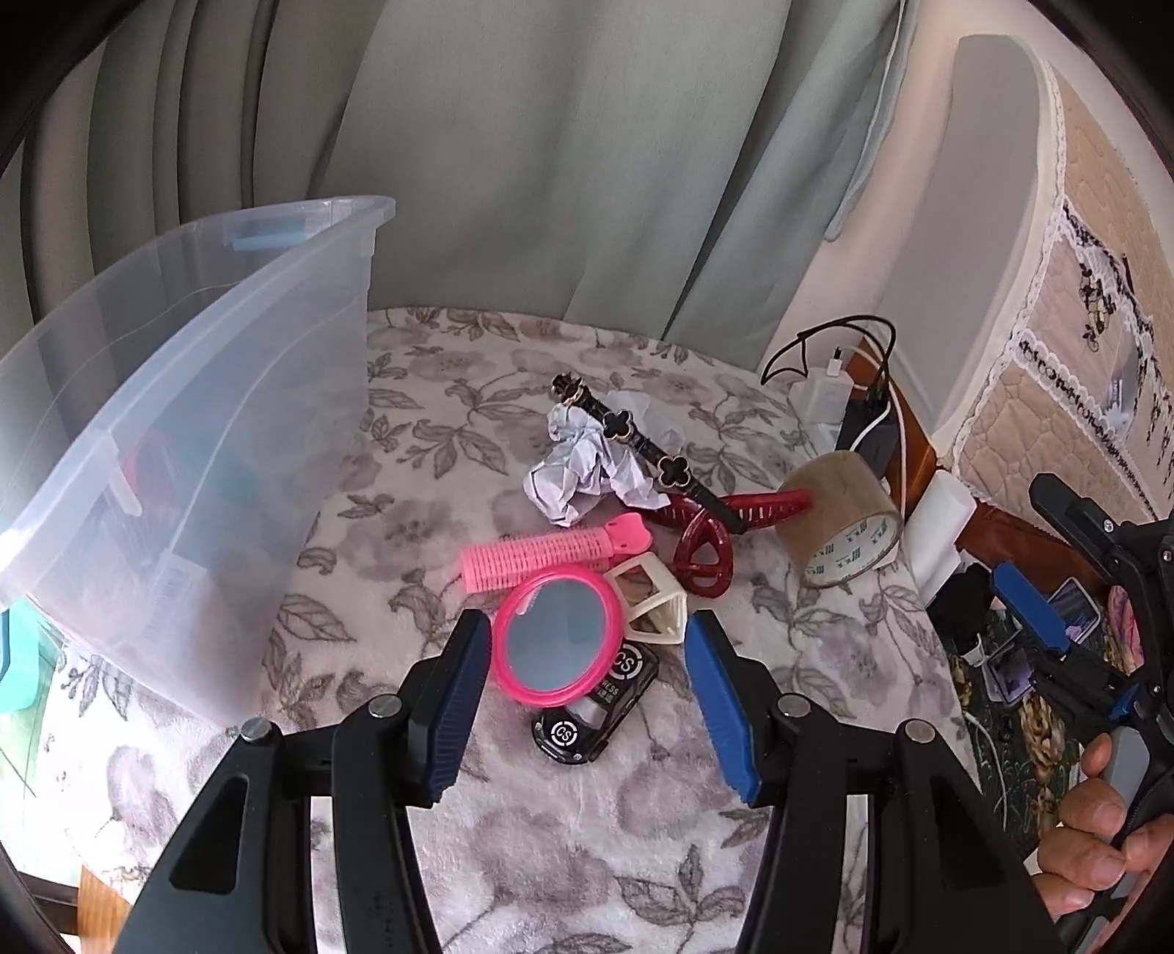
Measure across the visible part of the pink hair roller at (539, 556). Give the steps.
True size: about 10.5 cm
Edge pixels: (461, 573), (651, 534)
Apparent size = sqrt((651 - 461)^2 + (573 - 534)^2) = 194 px
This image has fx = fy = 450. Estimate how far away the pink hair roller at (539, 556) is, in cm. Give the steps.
Depth = focal length * true size / apparent size = 450 * 10.5 / 194 = 24.4 cm
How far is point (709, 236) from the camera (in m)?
0.364
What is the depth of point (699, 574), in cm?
25.0
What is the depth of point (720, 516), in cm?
24.5
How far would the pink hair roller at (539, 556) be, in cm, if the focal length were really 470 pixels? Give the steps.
Depth = focal length * true size / apparent size = 470 * 10.5 / 194 = 25.4 cm
